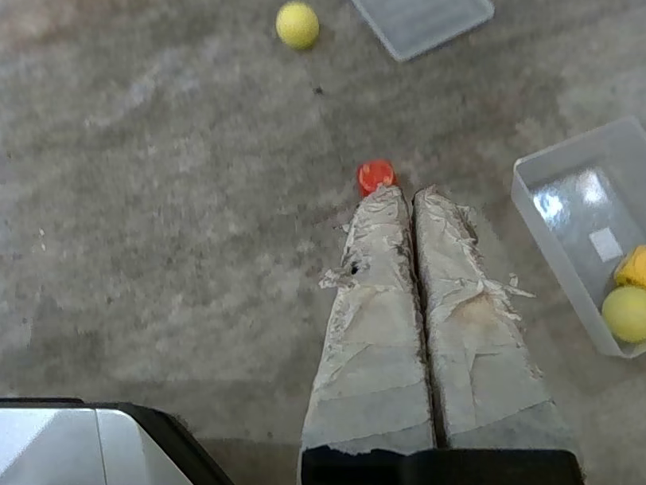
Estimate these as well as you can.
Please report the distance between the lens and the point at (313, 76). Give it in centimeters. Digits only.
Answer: 79.8
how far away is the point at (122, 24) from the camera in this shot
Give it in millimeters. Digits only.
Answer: 886
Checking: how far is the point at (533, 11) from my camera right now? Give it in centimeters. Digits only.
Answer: 78.6
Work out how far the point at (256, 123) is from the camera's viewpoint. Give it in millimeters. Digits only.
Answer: 784
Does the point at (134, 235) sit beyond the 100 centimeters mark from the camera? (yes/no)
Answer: no
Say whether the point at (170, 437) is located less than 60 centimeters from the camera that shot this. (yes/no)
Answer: yes
